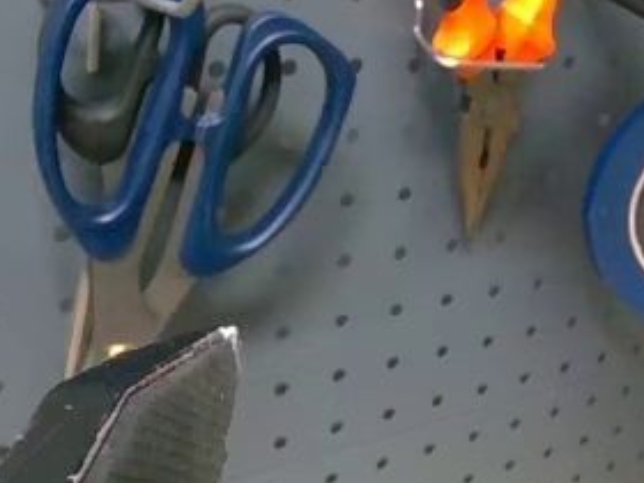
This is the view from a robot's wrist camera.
Identify the one closer to the camera: the surface at <226, 424> or the surface at <19, 272>.
Options: the surface at <19, 272> | the surface at <226, 424>
the surface at <226, 424>
Identify the one closer to the camera: the surface at <486, 148> or the surface at <74, 123>.
Options: the surface at <74, 123> | the surface at <486, 148>
the surface at <74, 123>
Identify the one closer to the camera: the surface at <346, 8> or the surface at <626, 187>.
Options: the surface at <346, 8> | the surface at <626, 187>
the surface at <346, 8>
Quick one: depth of the surface at <277, 378>?
Options: 36.3 centimetres | 13.4 centimetres | 22.0 centimetres
36.3 centimetres
How far would I have to move to get from the surface at <277, 378> to the surface at <74, 123> in a straight line?
Options: 14.4 centimetres | 27.5 centimetres
14.4 centimetres
From the surface at <226, 424>, how far is the surface at <19, 272>?
Options: 7.6 centimetres | 4.5 centimetres | 21.4 centimetres | 12.7 centimetres
21.4 centimetres
